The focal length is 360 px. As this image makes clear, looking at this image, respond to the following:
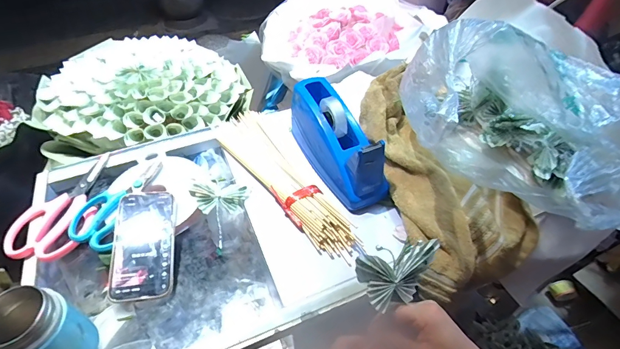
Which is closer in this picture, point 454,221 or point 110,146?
point 454,221

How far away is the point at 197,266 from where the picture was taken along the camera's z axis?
477 mm

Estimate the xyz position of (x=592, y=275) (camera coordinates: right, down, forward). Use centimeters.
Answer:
(84.9, 30.2, 107.8)

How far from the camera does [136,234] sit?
0.474 meters

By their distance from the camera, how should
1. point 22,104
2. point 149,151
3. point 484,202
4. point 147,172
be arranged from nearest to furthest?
point 484,202, point 147,172, point 149,151, point 22,104

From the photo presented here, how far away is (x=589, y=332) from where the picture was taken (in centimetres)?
113.8

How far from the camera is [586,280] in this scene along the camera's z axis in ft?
3.505

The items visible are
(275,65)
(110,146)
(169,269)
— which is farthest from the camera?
(275,65)

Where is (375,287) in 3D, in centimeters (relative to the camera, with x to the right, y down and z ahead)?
(6.4, 11.0, 35.0)

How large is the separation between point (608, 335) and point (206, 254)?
1.345m

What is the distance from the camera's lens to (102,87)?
0.814m

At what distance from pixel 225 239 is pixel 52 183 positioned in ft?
1.075

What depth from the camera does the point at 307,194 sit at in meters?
0.532

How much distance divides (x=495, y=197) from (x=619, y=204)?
141 mm

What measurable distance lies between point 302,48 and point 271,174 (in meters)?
0.534

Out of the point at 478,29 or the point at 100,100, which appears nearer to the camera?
the point at 478,29

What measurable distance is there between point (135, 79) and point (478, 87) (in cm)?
73.2

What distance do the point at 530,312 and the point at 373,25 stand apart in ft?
3.238

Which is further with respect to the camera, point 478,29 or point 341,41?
point 341,41

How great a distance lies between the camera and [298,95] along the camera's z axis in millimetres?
581

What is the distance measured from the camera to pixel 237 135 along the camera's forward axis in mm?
633

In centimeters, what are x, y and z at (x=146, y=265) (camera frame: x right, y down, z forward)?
(-20.5, 11.4, 45.2)

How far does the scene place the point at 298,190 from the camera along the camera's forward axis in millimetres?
540
